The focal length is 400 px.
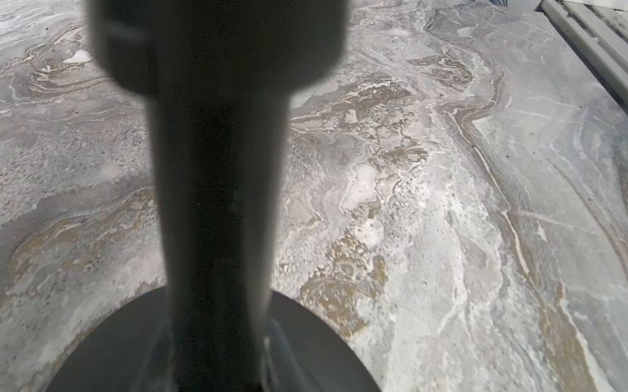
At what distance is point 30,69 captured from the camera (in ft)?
0.769

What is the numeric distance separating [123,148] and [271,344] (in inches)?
6.34

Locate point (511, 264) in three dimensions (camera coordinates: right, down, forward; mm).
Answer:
(87, 26, 217)

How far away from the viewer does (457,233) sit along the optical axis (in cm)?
22.2

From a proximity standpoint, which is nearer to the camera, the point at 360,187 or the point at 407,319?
the point at 407,319

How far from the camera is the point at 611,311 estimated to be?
8.32 inches

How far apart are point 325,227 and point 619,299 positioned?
12.7cm

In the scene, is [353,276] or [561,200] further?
[561,200]

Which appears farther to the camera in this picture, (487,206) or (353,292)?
(487,206)

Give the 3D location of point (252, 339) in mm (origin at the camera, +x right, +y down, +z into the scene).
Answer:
(-10, 20, 65)

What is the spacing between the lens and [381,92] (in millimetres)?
301

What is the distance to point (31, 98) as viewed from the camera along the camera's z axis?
216 millimetres

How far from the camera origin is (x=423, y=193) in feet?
0.777

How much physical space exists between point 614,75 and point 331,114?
10.70 inches

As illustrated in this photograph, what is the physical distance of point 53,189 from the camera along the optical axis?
17.7 cm

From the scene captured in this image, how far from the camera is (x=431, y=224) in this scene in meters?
0.222

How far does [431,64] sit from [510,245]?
6.89 inches
